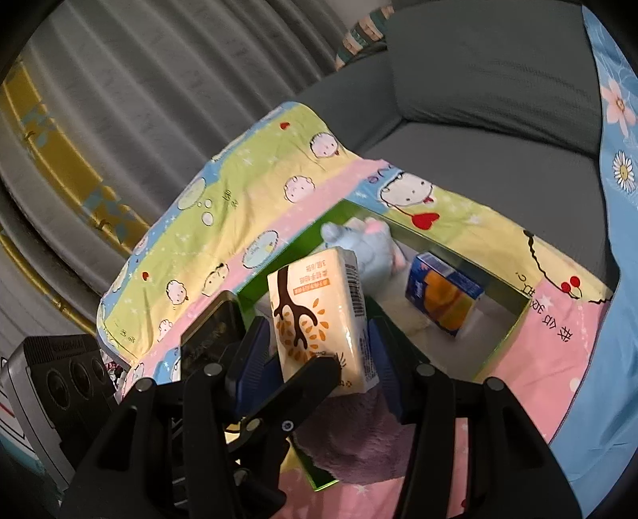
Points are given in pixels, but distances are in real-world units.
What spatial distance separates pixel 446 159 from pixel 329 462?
492 millimetres

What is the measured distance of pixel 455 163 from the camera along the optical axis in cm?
37.9

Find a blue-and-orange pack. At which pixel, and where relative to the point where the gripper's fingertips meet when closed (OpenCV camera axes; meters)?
(443, 295), offset (0.103, -0.008, 0.060)

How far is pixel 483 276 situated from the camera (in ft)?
0.53

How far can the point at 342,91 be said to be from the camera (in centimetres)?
56.7

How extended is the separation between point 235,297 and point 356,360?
24.6cm

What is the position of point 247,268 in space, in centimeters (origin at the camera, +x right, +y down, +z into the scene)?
(-15.0, 1.5, 49.4)

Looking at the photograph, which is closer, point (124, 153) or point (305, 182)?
point (305, 182)

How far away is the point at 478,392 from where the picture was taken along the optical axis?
0.208ft

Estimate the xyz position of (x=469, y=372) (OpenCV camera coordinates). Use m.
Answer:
(0.131, 0.098, 0.171)

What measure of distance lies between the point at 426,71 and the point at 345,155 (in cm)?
30.7

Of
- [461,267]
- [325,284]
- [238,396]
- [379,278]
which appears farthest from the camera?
[379,278]

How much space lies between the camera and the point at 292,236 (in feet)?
1.55

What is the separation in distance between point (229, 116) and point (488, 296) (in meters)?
1.06

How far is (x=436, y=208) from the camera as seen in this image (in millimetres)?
325

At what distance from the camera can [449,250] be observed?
7.36 inches

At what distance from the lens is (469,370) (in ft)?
0.57

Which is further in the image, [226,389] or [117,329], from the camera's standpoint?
[117,329]
